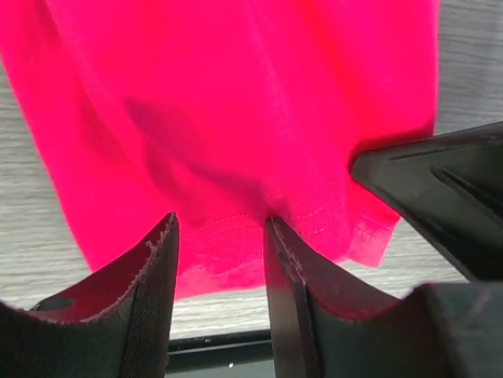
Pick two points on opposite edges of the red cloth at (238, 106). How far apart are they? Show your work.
True span ≈ 15.2 cm
Opposite edges: (21, 106), (434, 106)
Span in the image = 434 - 21 = 413 px
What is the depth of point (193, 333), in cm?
19.9
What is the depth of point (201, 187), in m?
0.16
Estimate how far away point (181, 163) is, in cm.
15.2
